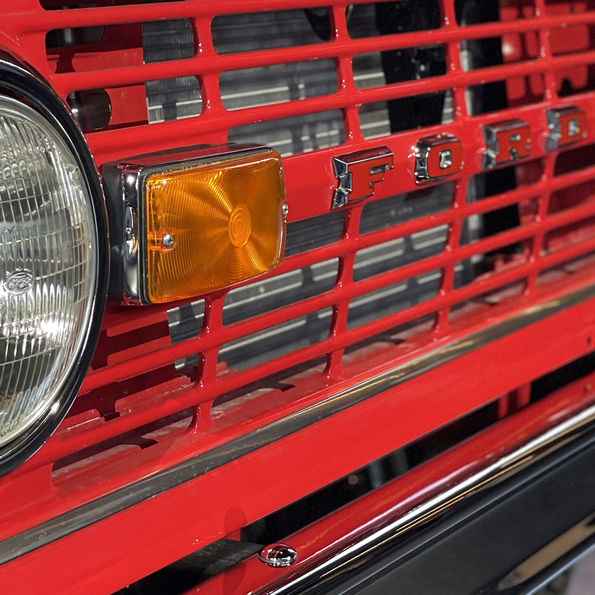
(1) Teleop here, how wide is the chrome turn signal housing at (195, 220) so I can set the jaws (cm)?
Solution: 9.6 cm
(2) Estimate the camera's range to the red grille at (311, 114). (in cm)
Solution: 118.5 cm
